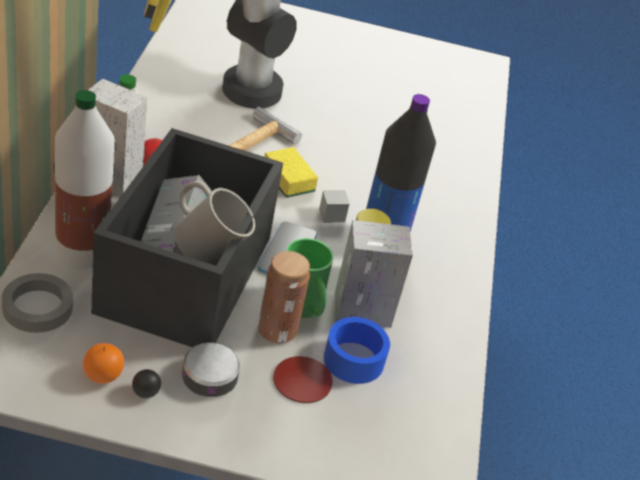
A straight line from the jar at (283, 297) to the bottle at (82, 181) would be 0.35 meters long.
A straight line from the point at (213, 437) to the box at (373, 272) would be 0.36 meters long.
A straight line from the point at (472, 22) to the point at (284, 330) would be 2.84 meters long.
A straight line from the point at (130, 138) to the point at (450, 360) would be 0.66 meters long.
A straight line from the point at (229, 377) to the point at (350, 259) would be 0.27 meters long.
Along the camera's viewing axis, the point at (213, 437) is 1.50 meters out.
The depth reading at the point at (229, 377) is 1.54 meters.
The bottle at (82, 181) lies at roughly 1.59 meters from the camera.
